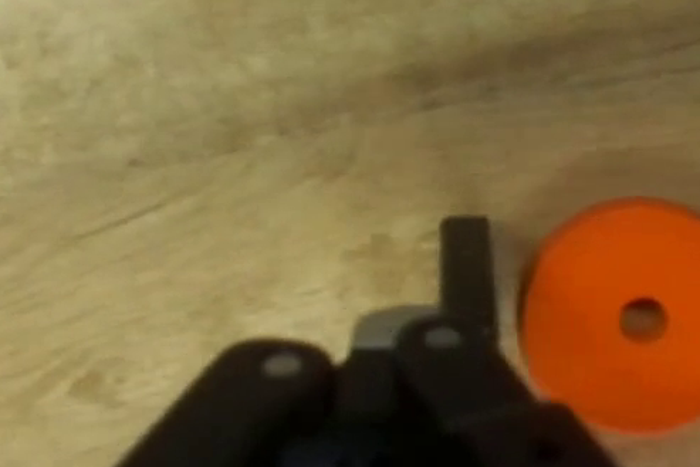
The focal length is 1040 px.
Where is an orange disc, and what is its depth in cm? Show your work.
Location: (642, 298)
Edges: (639, 199), (639, 432)
Size in the image = 432 - 199 = 233 px
Physical size ≈ 3.5 cm
Depth = focal length · physical size / size in the image = 1040 · 3.5 / 233 = 15.6 cm
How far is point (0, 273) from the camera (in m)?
0.179
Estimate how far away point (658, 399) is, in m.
0.155
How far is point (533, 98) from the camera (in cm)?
16.8
